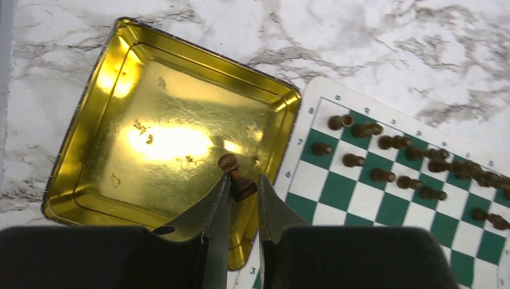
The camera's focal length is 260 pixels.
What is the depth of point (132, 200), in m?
0.26
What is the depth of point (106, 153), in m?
0.25
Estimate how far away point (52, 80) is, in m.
0.25
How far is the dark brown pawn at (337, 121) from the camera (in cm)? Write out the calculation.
Physical size ≈ 2.8 cm
Edge pixels: (328, 123), (354, 120)
Size in the image = √((354 - 328)² + (123 - 120)²) = 26 px
Distance from the camera = focal length · physical size / size in the image = 260 · 2.8 / 26 = 28.0 cm
